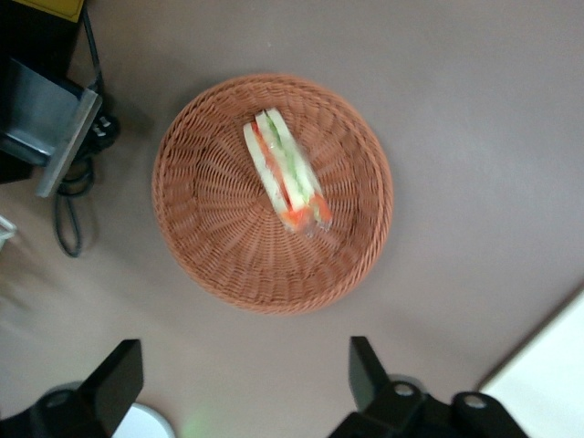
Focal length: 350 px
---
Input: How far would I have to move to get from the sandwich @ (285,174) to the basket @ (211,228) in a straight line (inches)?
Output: About 7.2 in
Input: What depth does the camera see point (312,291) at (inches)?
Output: About 18.1 in
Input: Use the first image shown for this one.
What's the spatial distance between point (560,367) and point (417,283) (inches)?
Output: About 9.0 in
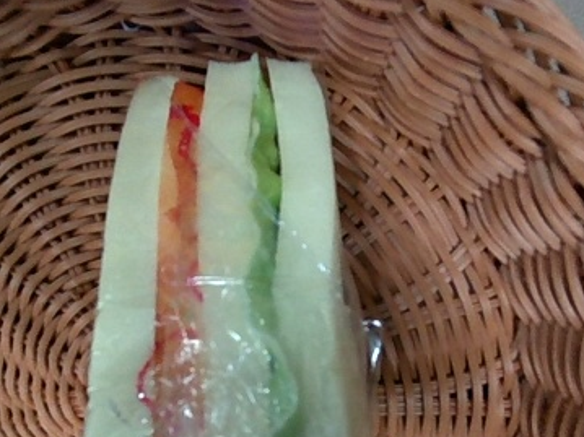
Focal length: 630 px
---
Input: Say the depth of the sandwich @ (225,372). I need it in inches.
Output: About 4.2 in
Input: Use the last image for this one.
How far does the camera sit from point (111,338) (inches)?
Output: About 4.5 in
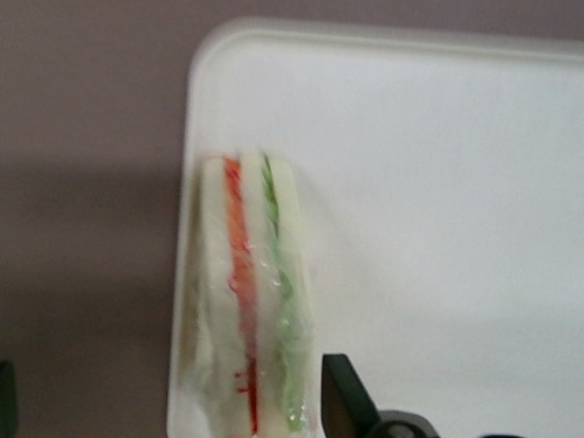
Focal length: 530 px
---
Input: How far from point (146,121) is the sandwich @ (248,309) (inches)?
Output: About 5.1 in
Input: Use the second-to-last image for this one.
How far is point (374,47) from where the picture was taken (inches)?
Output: About 5.9 in
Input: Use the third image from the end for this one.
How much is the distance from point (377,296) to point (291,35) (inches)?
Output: About 14.0 in
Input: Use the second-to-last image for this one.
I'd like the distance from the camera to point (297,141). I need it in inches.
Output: About 5.6 in
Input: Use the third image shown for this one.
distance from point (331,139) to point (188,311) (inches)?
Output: About 5.1 in
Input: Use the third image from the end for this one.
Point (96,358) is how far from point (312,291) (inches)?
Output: About 16.7 in
